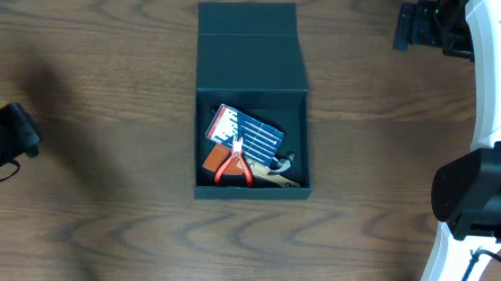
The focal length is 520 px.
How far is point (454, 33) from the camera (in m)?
0.677
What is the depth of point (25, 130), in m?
0.720
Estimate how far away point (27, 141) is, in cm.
72.3
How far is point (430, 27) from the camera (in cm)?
72.0
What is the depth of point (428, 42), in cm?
72.1
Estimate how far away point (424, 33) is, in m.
0.724
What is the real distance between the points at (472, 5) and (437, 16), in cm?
12.3
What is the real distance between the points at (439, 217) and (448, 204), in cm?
2.7
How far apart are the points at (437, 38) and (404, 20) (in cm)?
6.1
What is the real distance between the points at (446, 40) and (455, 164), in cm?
23.6
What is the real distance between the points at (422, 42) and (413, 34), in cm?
1.7
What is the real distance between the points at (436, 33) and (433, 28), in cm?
0.7
